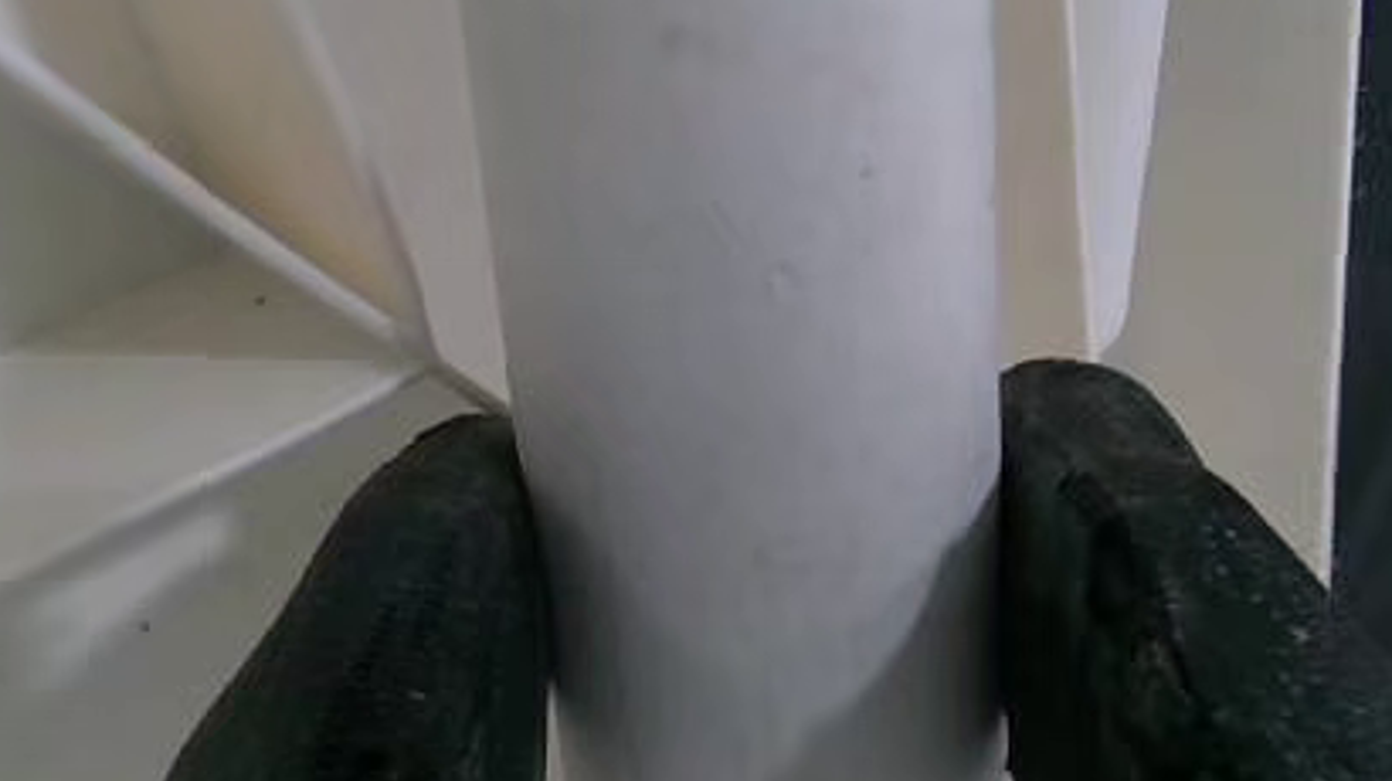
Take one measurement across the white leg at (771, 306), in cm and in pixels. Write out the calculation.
True size ≈ 3.0 cm
Edge pixels: (499, 313), (994, 301)
Size in the image = √((994 − 499)² + (313 − 301)²) = 495 px
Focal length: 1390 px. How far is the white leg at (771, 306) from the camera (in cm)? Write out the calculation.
Distance from the camera = focal length × true size ÷ size in the image = 1390 × 3.0 ÷ 495 = 8.4 cm
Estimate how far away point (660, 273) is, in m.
0.078
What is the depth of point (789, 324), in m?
0.078
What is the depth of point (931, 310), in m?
0.080
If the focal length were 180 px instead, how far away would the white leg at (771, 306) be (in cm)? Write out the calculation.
Distance from the camera = focal length × true size ÷ size in the image = 180 × 3.0 ÷ 495 = 1.1 cm
